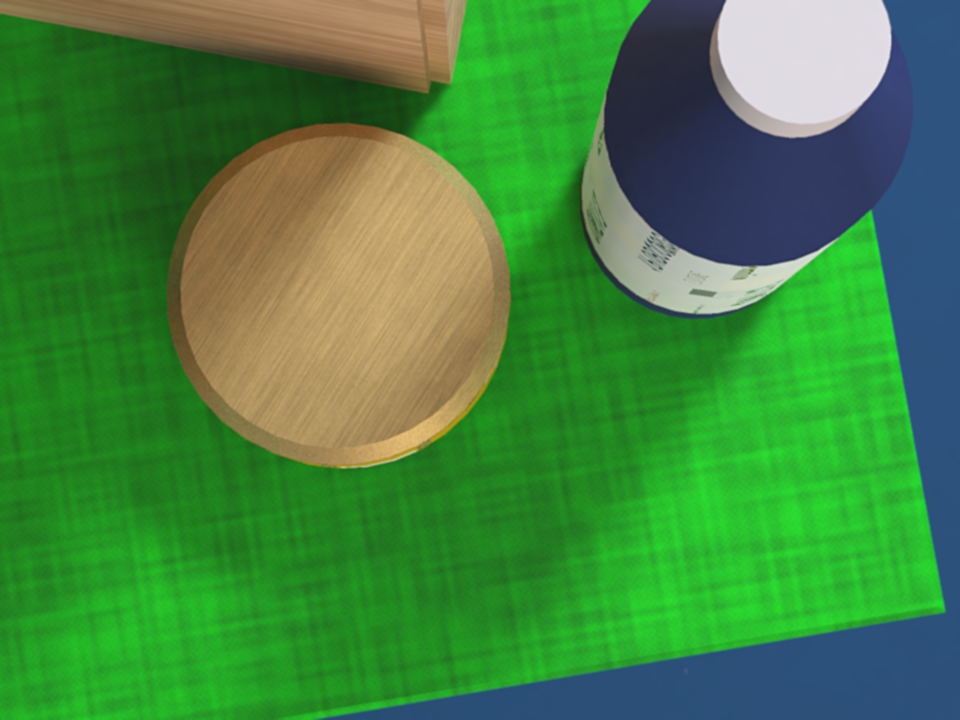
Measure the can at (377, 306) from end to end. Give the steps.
True size: about 8.5 cm
Opposite edges: (176, 240), (501, 348)
Size in pixels = sqrt((501 - 176)^2 + (348 - 240)^2) = 342 px
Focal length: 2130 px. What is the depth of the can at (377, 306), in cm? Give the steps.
Distance = focal length * true size / size in pixels = 2130 * 8.5 / 342 = 52.9 cm
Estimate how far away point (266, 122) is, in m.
0.561
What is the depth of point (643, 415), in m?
0.555
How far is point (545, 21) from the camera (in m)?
0.563
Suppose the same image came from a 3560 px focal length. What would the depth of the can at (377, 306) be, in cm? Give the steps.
Distance = focal length * true size / size in pixels = 3560 * 8.5 / 342 = 88.5 cm
